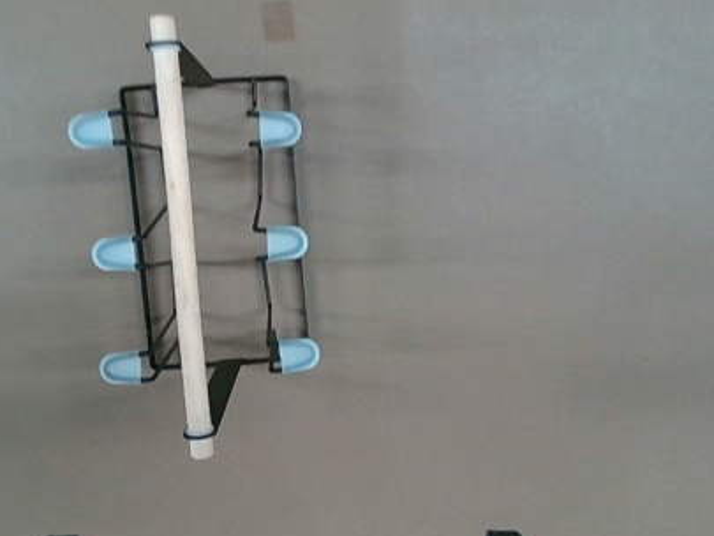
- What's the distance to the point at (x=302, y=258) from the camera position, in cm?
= 56.0
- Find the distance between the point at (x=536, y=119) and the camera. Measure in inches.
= 22.0
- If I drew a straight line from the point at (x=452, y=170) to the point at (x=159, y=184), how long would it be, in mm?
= 235
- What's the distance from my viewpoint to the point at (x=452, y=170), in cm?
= 55.9
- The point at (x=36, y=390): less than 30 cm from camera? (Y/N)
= N
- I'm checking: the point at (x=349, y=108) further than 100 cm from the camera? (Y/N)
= N
